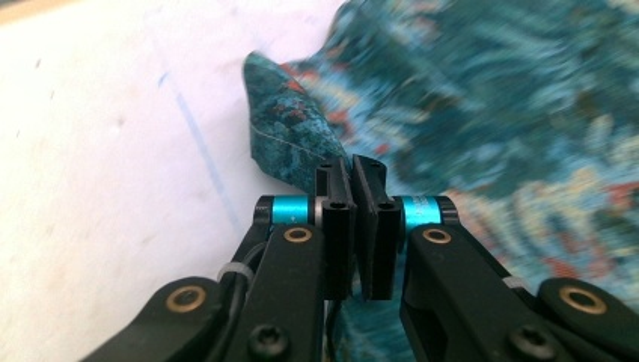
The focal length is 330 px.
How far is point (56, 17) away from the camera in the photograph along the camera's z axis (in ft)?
0.74

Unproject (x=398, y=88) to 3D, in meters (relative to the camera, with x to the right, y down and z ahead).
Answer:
(0.039, -0.046, 0.161)

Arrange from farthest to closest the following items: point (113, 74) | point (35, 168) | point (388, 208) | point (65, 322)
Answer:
1. point (113, 74)
2. point (35, 168)
3. point (65, 322)
4. point (388, 208)

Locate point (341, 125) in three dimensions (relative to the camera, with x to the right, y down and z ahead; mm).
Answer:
(10, -26, 157)

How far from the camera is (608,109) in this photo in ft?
0.48

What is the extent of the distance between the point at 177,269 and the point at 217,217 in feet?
0.08

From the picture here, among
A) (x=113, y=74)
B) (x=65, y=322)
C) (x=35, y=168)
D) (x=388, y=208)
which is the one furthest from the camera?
(x=113, y=74)

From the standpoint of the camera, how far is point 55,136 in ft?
0.56

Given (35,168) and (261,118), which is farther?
(35,168)

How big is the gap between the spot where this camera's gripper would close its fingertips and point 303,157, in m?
0.02

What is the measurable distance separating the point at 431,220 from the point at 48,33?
10.68 inches

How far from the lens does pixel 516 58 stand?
6.59 inches

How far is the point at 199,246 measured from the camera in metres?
0.13

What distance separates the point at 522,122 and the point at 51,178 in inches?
8.71

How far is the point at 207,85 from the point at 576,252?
0.609ft

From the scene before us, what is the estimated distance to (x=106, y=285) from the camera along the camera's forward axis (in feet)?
0.42

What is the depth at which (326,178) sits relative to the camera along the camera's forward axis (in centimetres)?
10.4

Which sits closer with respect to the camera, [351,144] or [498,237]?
[498,237]

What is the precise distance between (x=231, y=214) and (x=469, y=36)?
0.512 feet

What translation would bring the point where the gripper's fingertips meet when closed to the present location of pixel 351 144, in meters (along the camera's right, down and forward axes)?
(0.005, -0.025, 0.038)

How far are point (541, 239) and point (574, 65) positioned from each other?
0.10m

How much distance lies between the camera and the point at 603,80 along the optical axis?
15.6 cm

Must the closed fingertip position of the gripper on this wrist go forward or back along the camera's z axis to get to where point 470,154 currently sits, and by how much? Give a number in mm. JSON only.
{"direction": "forward", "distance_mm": 26}

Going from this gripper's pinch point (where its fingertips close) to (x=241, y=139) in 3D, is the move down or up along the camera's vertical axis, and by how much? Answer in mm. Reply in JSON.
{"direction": "up", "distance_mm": 28}

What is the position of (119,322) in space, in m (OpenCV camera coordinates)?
(-0.074, 0.052, 0.120)

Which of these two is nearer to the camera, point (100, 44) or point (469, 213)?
point (469, 213)

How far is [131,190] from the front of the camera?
14.9 centimetres
